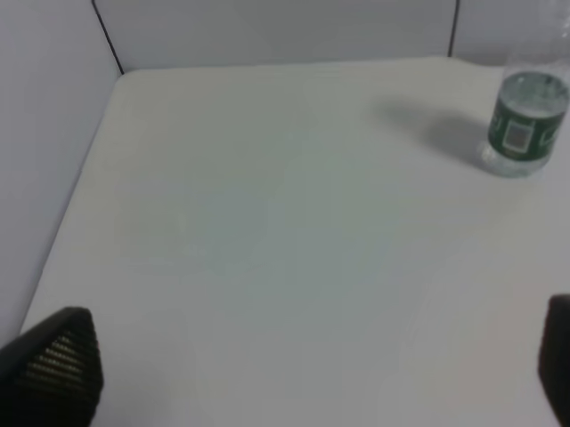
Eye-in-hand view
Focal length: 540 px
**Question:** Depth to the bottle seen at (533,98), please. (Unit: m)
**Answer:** It's roughly 0.427 metres from the lens.

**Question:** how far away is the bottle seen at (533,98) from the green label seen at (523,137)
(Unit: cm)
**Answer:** Somewhere around 3.4 centimetres.

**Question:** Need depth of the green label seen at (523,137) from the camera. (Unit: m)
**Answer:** The depth is 0.447 metres.

